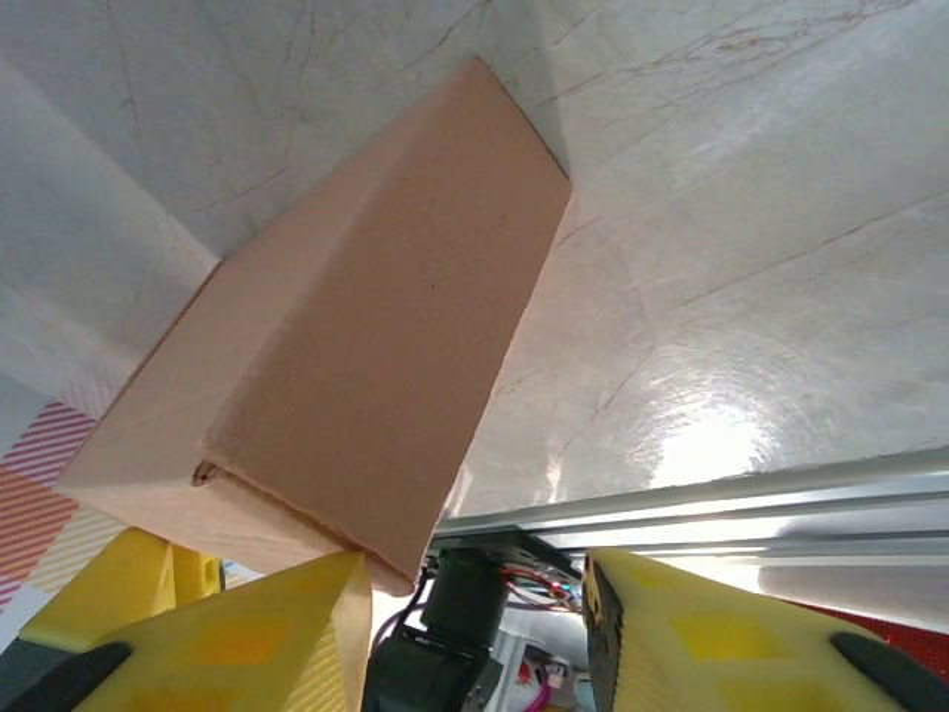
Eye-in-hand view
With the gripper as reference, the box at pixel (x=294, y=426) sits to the left.
